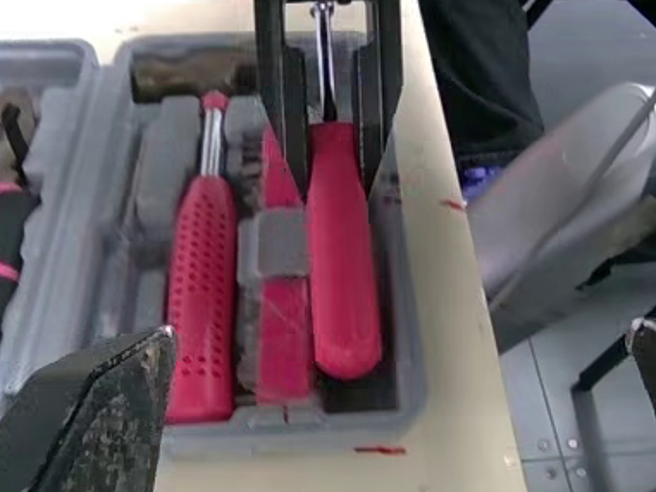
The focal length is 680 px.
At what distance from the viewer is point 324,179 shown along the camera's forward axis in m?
0.23

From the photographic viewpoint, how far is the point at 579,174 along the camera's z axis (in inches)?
15.47

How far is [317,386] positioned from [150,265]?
75 millimetres

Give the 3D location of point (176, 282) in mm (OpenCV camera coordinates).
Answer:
(-49, 12, 222)

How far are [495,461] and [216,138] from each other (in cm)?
15.6

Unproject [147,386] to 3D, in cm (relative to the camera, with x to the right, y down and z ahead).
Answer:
(-2.4, 1.9, 9.0)

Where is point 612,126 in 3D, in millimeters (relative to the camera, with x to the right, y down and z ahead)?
(161, -67, 381)

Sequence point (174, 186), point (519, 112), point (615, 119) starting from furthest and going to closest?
point (519, 112) > point (615, 119) > point (174, 186)

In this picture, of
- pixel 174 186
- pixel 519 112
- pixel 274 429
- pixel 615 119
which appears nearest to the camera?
pixel 274 429

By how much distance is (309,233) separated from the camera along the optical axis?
22.4cm

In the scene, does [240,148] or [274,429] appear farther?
[240,148]

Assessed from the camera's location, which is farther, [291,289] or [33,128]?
[33,128]

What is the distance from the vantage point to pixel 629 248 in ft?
1.32

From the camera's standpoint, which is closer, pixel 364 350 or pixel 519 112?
pixel 364 350

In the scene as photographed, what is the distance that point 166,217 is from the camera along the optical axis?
242 mm

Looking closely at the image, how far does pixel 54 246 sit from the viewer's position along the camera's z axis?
23.0 centimetres

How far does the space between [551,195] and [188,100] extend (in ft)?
0.77

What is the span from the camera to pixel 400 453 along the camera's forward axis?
0.706 feet

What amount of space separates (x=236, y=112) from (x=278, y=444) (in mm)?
135

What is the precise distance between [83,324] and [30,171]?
0.238ft

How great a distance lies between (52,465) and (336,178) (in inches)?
6.75

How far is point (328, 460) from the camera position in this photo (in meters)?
0.21

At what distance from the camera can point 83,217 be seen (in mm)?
238
